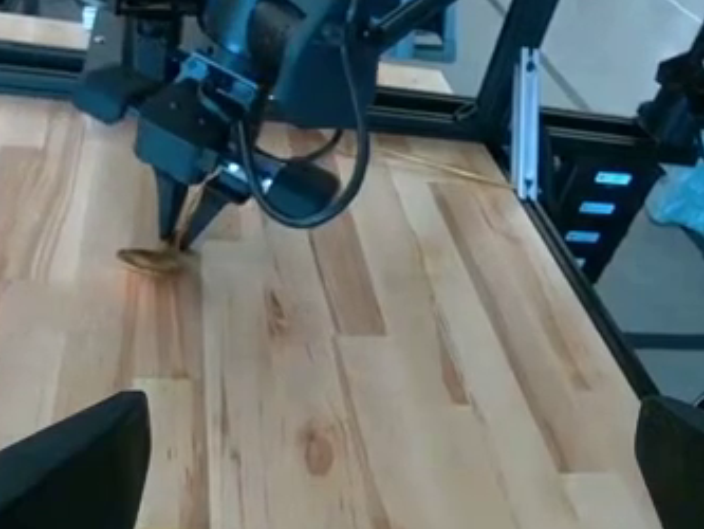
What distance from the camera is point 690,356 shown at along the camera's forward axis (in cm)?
239.3

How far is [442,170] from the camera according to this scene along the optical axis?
0.757 m

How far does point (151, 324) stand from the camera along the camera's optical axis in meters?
0.478

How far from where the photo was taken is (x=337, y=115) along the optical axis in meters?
0.414

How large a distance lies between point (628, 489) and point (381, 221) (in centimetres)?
31.7

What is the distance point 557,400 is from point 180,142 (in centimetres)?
32.4

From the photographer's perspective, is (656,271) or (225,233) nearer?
(225,233)

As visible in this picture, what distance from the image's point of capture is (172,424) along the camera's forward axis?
1.362ft

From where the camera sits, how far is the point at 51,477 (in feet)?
0.245

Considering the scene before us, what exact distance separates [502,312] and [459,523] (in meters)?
0.218

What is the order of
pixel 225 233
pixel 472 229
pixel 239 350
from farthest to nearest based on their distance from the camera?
pixel 472 229 → pixel 225 233 → pixel 239 350

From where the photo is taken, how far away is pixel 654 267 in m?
2.816

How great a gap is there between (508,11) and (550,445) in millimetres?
481

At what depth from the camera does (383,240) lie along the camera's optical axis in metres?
0.624

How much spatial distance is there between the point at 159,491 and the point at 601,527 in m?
0.275

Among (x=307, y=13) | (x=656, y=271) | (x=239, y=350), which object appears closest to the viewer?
(x=307, y=13)

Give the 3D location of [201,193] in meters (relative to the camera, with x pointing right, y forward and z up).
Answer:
(-0.109, 0.501, 0.051)

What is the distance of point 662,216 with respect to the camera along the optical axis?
3193 millimetres

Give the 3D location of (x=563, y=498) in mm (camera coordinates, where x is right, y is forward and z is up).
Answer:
(138, 438, -153)

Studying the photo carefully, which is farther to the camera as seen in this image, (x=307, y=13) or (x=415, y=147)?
(x=415, y=147)

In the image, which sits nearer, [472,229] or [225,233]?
[225,233]

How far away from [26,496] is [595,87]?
131.16 inches

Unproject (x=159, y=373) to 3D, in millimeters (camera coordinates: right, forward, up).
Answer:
(-126, 445, -72)
